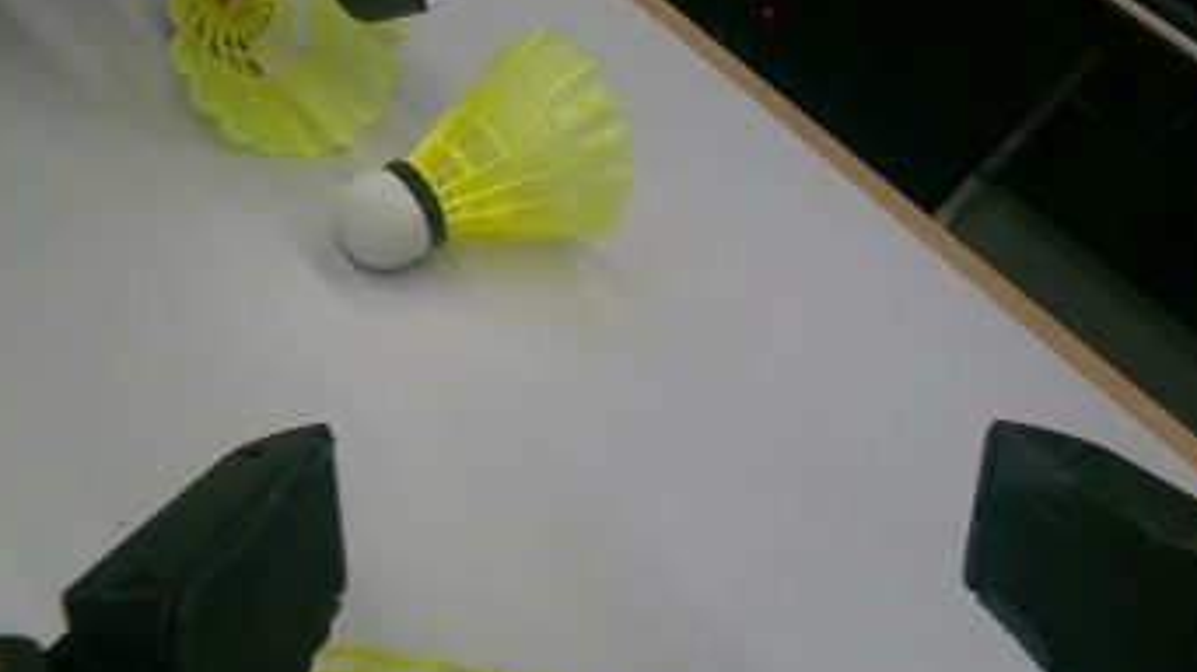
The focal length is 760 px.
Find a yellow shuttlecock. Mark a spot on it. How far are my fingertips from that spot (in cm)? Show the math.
Where the fingertips would meet: pixel (650, 453), depth ≈ 11.2 cm
Yellow shuttlecock: pixel (285, 64), depth ≈ 23.9 cm
Ahead = object depth − fingertip depth = 23.9 − 11.2 = 12.7 cm
Right of the fingertips ≈ -10.5 cm
Down from the fingertips ≈ -11.5 cm
Total distance = √(ahead² + right² + down²) = √(12.7² + (-10.5)² + (-11.5)²) = 20.1 cm
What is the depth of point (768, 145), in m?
0.40
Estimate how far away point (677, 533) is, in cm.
20.1
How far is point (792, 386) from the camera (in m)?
0.27
